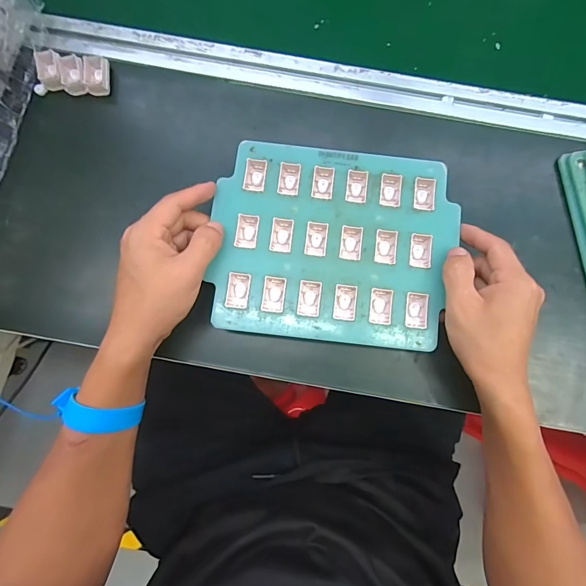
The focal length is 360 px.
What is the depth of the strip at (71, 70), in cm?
37.1
